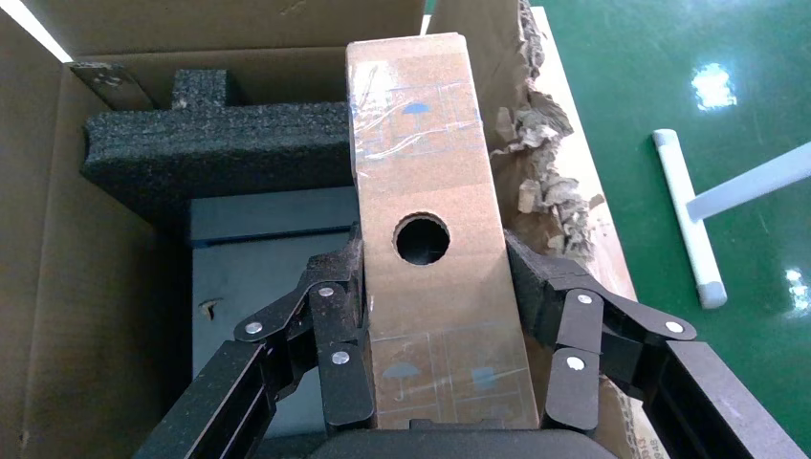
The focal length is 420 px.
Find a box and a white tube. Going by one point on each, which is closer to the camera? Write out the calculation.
Box: pixel (94, 276), depth ≈ 32.1 cm
White tube: pixel (693, 233), depth ≈ 114.4 cm
Depths: 32.1 < 114.4
Closer: box
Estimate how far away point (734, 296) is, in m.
1.144
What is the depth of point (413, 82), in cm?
16.5
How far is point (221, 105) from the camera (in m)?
0.333
